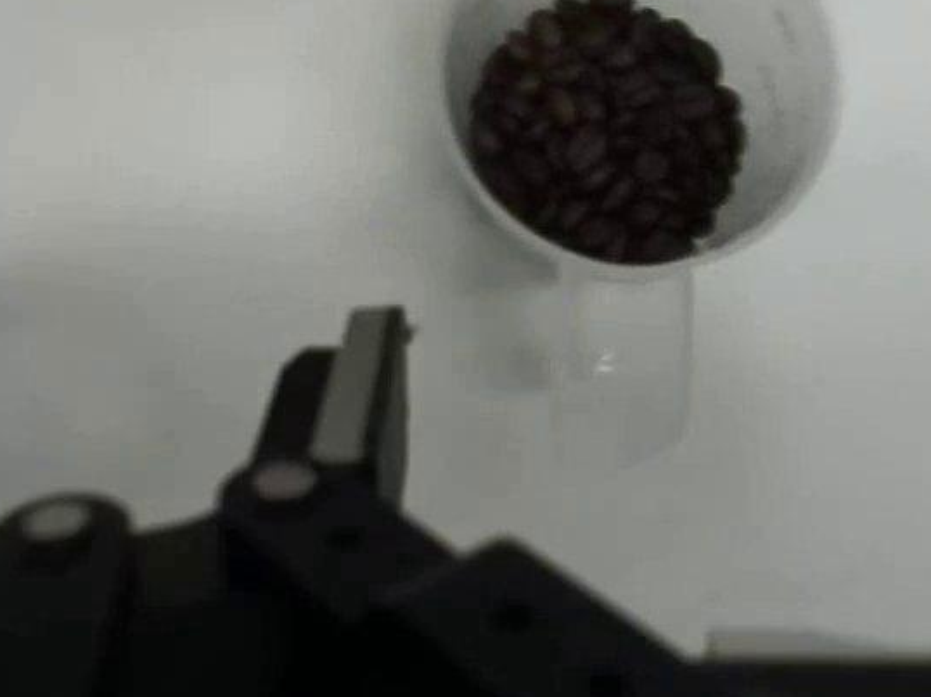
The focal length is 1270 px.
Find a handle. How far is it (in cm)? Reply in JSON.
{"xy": [625, 317], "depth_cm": 34.5}
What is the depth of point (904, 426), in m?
0.34
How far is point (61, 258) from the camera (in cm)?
34.8
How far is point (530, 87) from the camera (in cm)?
32.2
